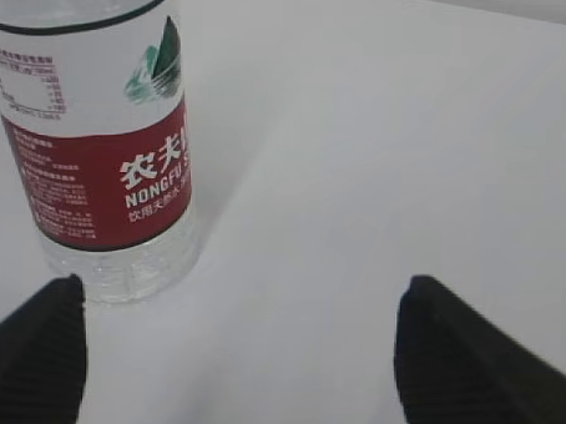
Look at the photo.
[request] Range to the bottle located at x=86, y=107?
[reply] 17.3 centimeters
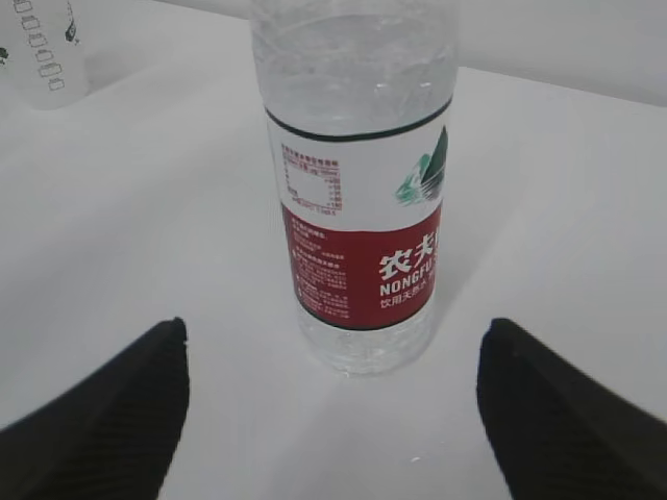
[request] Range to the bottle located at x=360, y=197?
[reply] 16.0 centimeters
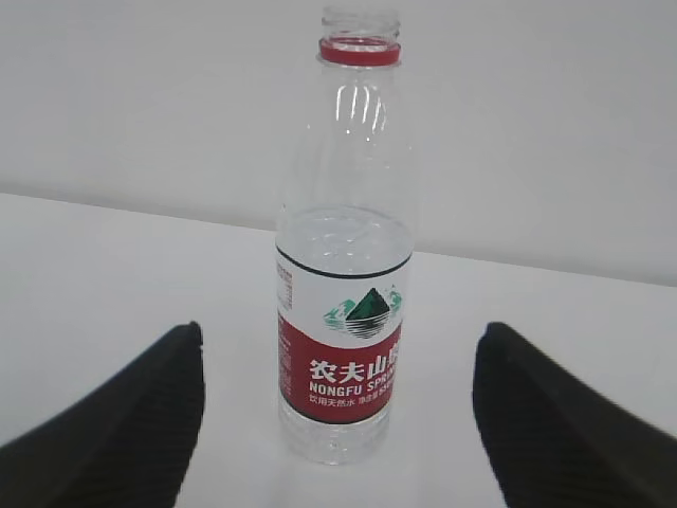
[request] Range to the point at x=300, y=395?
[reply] 26.0 centimeters
